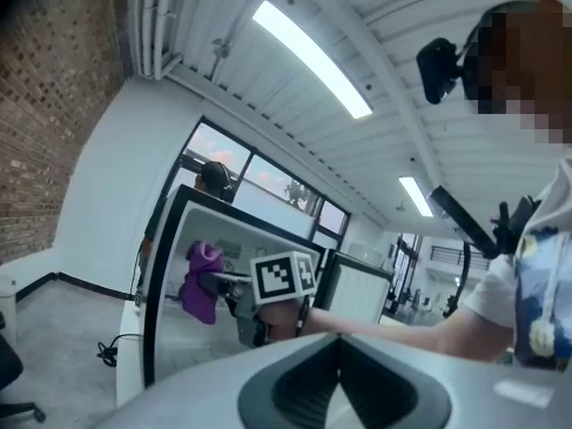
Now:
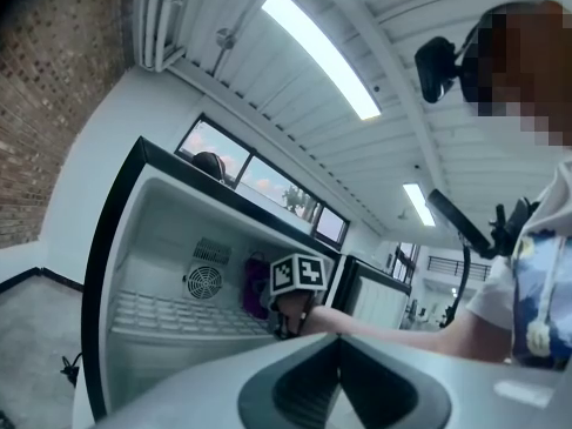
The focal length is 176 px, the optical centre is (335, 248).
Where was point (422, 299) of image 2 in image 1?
[425, 288]
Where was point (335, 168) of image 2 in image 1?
[333, 163]
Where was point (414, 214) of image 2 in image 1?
[411, 205]
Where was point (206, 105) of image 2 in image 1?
[206, 108]
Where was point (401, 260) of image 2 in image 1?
[403, 250]
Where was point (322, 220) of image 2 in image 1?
[323, 213]
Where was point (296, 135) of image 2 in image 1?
[294, 133]
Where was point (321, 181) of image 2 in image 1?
[321, 176]
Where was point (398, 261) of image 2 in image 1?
[401, 251]
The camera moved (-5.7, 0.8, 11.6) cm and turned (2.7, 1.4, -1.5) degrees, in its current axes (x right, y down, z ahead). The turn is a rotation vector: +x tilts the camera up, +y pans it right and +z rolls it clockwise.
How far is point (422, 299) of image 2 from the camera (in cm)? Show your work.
In image 1: (425, 288)
Lens distortion: too large to triangulate
Depth: about 388.0 cm
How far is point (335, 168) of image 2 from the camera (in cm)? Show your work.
In image 1: (333, 163)
Lens distortion: small
Without the rotation = (333, 163) rotated by (-2.7, -1.4, 1.5) degrees = (331, 173)
Disparity in y = 173 - 168 = 5 px, too small to triangulate
Depth: about 278.2 cm
